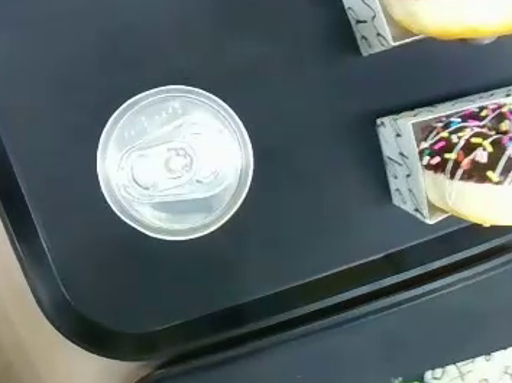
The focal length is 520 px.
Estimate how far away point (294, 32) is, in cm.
26.8
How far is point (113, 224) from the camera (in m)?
0.29
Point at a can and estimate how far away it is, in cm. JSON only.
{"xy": [174, 162], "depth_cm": 28.3}
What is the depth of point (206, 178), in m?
0.29
